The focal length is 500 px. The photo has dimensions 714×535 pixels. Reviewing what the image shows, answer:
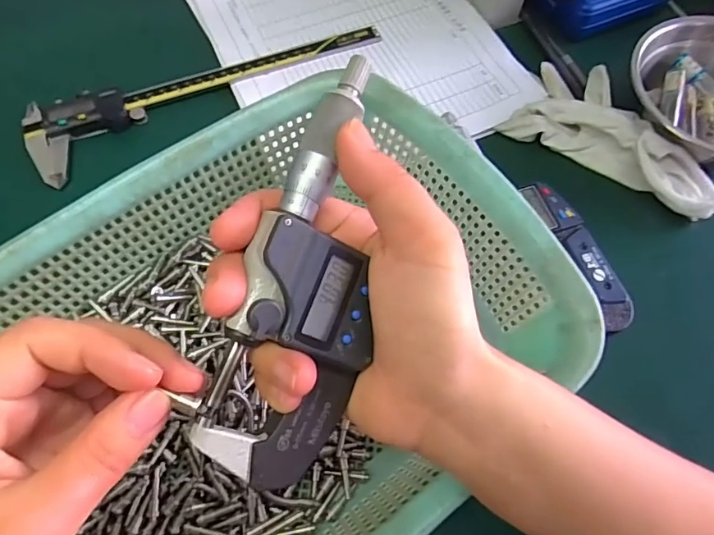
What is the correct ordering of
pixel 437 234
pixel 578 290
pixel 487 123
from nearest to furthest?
pixel 437 234 < pixel 578 290 < pixel 487 123

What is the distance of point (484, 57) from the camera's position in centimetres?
40.7

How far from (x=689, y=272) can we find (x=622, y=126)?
0.358 ft

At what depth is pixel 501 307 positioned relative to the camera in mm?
304

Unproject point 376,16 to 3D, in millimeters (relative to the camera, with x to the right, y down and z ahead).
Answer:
(17, -217, 432)

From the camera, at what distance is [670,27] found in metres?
0.35

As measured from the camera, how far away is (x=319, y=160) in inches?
7.16

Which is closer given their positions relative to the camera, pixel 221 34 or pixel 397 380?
pixel 397 380

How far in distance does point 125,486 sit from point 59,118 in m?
0.27

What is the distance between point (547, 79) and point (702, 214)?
0.15 meters

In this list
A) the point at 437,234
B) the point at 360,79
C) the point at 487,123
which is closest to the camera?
the point at 437,234

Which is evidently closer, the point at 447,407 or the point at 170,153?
the point at 447,407

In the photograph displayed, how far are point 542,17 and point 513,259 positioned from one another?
261mm

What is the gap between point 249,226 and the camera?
0.18 meters

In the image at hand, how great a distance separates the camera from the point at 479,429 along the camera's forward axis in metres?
0.17

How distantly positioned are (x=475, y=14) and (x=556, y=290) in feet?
0.93

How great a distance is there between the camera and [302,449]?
0.615 feet

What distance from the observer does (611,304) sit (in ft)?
1.04

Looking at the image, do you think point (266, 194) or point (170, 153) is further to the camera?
point (170, 153)

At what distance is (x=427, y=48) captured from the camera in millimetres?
414

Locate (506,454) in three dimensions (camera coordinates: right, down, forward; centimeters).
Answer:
(5.3, 6.6, 17.8)

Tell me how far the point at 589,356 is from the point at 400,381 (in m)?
0.12

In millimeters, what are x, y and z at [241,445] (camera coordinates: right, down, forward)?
(-41, 63, 177)
